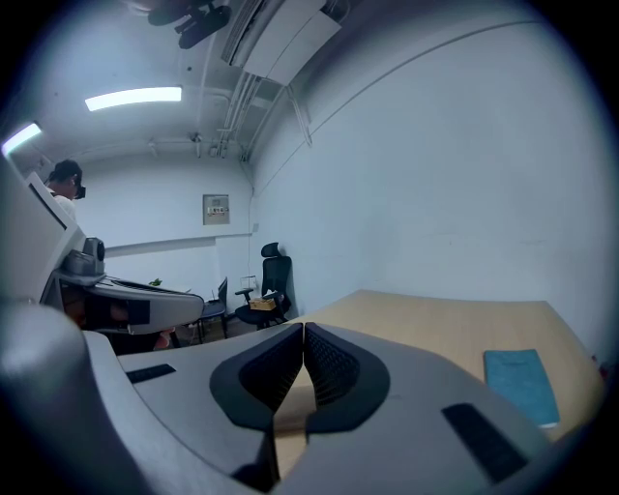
Q1. Report the depth value at pixel column 277, row 235. [metres] A rough figure will do.
A1. 2.0 meters.

Q2. So how far away from us is pixel column 172, row 260 in this picture (metres)? A rough figure will do.
A2. 1.9 meters.

Q3. What's farther from the viewpoint: pixel column 221, row 290 or pixel column 183, row 198?
A3. Pixel column 183, row 198.

Q4. Tell me which of pixel column 366, row 265 and pixel column 316, row 200 is more distant from the lens.
A4. Pixel column 316, row 200.

Q5. Please tell me the depth of pixel column 234, row 217 as seen from the camera. [metres] A rough figure will do.
A5. 2.6 meters.

Q6. Pixel column 366, row 265 to pixel column 234, row 217, how far (metres)? A rough figure will do.
A6. 2.6 meters.

Q7. Report the point-to-point distance between pixel column 172, row 260 and pixel column 183, row 198. [metres] A rough figure will do.
A7. 1.1 meters.

